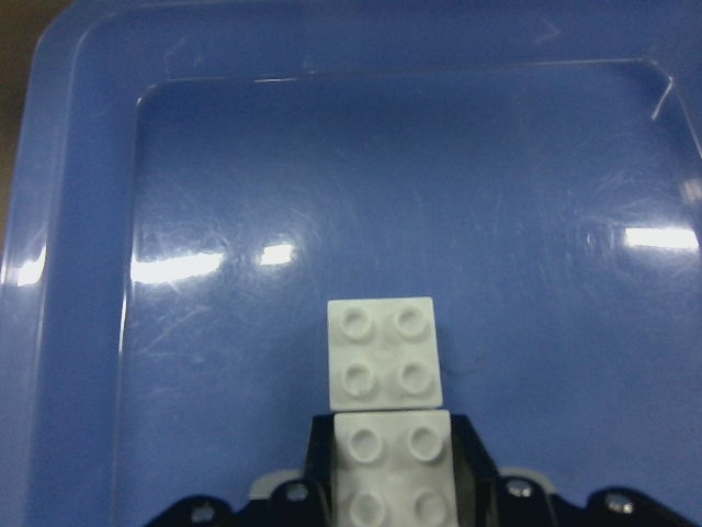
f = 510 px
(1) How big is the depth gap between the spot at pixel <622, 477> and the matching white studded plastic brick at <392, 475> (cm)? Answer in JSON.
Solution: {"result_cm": 2.2}
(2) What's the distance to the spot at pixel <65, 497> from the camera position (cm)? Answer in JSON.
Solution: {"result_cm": 14.2}
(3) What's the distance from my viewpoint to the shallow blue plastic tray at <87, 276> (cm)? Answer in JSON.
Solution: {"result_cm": 16.6}
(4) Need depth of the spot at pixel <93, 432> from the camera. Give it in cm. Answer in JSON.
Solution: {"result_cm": 15.4}
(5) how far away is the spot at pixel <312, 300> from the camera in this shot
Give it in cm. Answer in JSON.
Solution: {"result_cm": 17.4}
